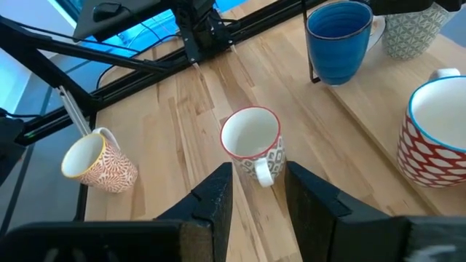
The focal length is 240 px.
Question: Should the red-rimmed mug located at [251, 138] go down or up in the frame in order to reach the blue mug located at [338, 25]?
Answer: up

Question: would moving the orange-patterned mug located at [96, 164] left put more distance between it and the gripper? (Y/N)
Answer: Y

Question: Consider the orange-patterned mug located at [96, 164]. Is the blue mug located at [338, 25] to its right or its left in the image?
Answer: right

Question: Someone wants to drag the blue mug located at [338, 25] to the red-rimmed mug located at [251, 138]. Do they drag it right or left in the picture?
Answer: left

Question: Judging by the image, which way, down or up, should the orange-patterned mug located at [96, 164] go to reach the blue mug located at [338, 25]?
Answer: up

